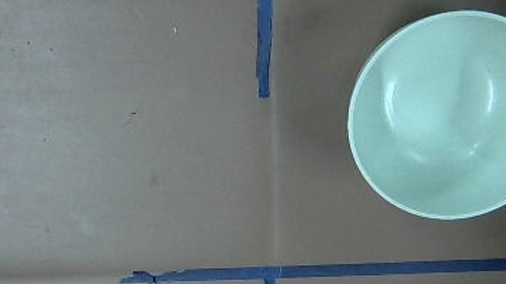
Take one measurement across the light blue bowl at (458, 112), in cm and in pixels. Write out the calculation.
True span ≈ 13.2 cm
Edges: (437, 14), (477, 215)
Apparent span = sqrt((477 - 437)^2 + (215 - 14)^2) = 205 px
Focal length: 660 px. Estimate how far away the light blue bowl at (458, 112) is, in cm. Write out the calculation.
Depth = focal length * true span / apparent span = 660 * 13.2 / 205 = 42.5 cm
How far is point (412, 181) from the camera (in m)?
0.444
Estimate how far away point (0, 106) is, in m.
0.461
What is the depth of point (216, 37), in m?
0.449
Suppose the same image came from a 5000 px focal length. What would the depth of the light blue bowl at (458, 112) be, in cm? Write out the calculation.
Depth = focal length * true span / apparent span = 5000 * 13.2 / 205 = 322.0 cm
